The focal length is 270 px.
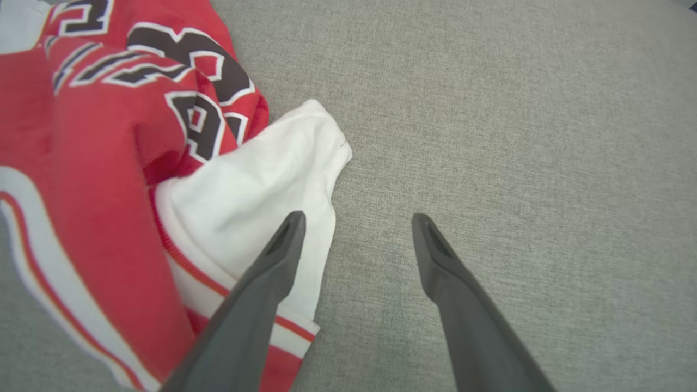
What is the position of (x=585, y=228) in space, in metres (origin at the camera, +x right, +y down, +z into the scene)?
(0.135, 0.019, 0.147)

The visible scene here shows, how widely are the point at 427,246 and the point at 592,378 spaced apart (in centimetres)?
13.1

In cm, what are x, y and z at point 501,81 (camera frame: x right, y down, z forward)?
(10.2, -7.5, 17.4)

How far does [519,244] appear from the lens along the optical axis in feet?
0.47

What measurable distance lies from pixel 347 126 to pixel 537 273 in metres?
0.13

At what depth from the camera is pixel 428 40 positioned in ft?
0.60

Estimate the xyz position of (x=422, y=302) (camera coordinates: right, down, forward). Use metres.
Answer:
(0.038, 0.054, 0.134)

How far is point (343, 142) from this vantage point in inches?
5.89

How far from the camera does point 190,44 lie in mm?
134

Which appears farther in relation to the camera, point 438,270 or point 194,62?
point 194,62

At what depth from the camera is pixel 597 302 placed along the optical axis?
13.7cm

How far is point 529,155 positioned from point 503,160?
1.7 centimetres

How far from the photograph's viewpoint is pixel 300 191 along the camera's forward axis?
0.438ft

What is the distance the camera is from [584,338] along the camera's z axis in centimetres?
13.2

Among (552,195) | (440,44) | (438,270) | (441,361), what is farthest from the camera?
(440,44)

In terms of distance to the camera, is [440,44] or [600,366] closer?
[600,366]

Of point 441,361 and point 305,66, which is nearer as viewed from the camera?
point 441,361

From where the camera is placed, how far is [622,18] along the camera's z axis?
212mm

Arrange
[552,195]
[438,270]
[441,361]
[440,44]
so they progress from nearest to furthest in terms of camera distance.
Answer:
[438,270], [441,361], [552,195], [440,44]

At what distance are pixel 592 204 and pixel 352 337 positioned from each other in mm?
156

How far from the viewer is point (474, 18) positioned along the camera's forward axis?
0.19 metres

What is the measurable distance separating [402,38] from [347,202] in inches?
4.82

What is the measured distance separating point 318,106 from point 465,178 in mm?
92
